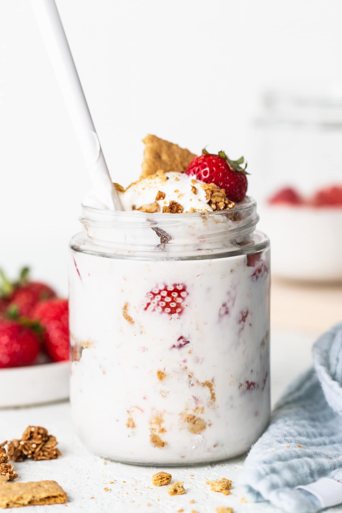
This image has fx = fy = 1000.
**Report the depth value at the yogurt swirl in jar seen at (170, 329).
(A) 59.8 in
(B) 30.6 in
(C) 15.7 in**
C

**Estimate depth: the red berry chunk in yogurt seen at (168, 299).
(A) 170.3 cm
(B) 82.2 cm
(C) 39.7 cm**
C

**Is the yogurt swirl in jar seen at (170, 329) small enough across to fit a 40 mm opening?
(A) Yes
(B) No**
B

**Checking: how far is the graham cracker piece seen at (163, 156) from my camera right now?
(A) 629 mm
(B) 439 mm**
B

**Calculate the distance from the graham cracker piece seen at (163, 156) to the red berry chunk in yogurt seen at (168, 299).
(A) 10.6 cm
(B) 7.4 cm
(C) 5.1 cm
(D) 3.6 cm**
B

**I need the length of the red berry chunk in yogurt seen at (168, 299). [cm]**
1.8 cm

